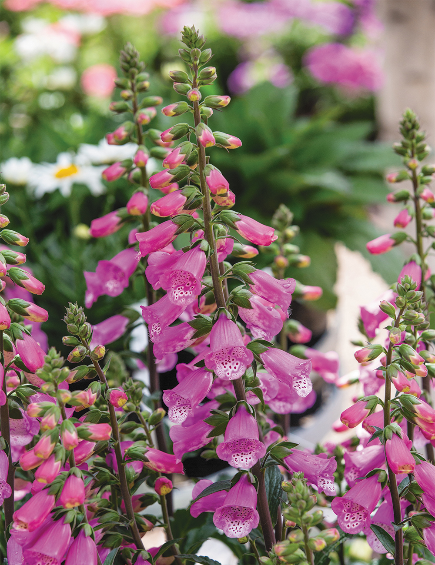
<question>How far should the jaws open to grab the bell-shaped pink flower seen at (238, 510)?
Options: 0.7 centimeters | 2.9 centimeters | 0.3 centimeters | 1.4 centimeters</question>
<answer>2.9 centimeters</answer>
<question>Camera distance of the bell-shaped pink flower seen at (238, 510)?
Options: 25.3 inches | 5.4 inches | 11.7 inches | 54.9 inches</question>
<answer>25.3 inches</answer>
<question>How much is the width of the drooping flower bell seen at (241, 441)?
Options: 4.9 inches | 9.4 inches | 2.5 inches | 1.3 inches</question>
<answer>1.3 inches</answer>
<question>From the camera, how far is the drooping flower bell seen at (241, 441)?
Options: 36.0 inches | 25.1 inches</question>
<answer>25.1 inches</answer>
